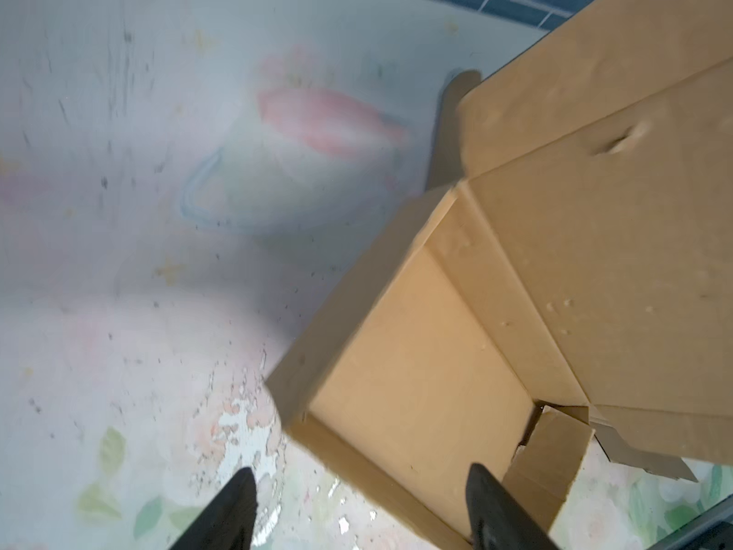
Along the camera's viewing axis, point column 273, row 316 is 28.1 centimetres out.
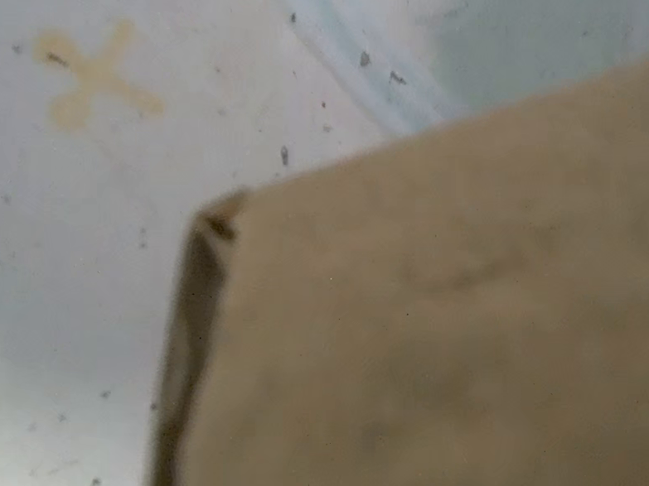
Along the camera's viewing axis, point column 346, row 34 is 13.4 centimetres out.
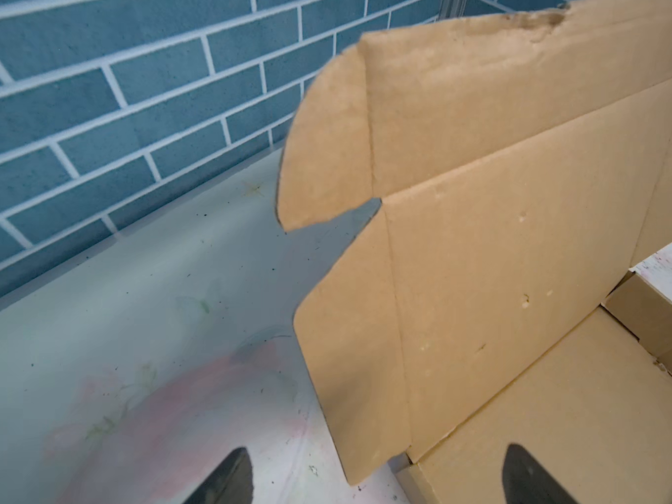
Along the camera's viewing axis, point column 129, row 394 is 28.0 centimetres out.
